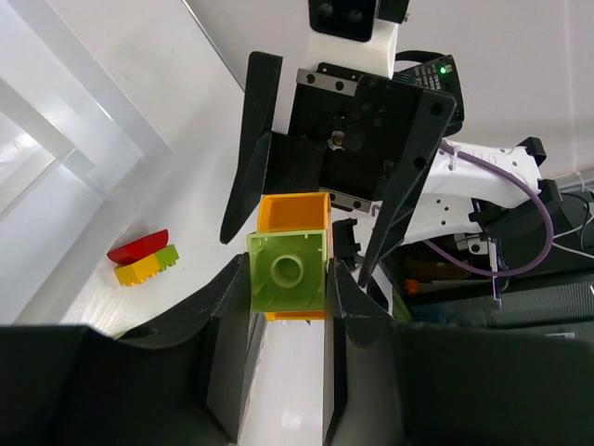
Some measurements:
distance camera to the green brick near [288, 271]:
143 millimeters.
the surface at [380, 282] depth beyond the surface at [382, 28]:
927 millimeters.
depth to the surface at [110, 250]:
392 millimeters.
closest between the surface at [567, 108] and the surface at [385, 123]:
The surface at [385, 123].
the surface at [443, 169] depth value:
398 millimeters.
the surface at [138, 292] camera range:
408 millimeters.
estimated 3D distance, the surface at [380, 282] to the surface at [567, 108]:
658 millimeters.
